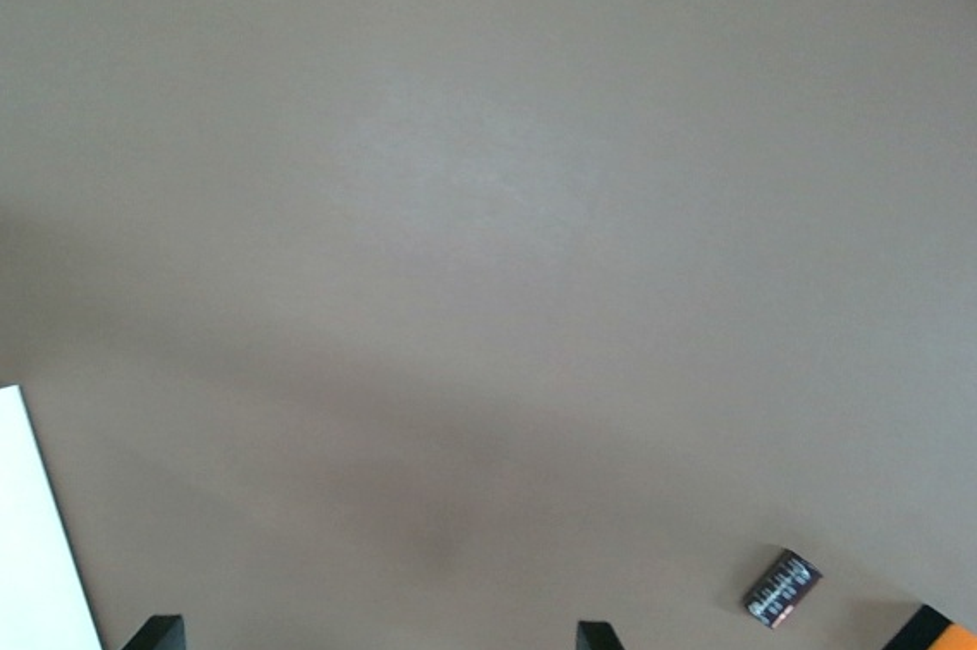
Operator: Need to know how long the small dark chip at (x=792, y=576) is before moving on. Roughly is fine. Don't use digits.
Robot: Fifty-eight millimetres
Operator: I want to know how far the small dark chip at (x=792, y=576) is from the camera. Roughly is fine. Don't use digits.
Robot: Five hundred thirty-four millimetres
